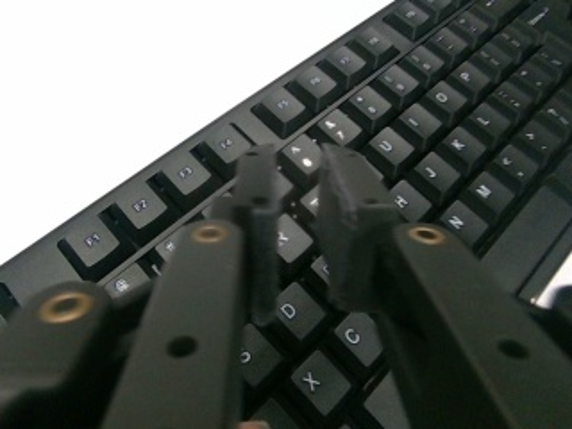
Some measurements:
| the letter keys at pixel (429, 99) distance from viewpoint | 16 cm |
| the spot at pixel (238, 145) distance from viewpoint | 14 cm |
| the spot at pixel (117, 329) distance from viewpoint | 7 cm |
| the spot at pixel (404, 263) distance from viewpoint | 7 cm |
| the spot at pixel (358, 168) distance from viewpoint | 10 cm |
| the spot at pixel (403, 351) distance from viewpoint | 7 cm |
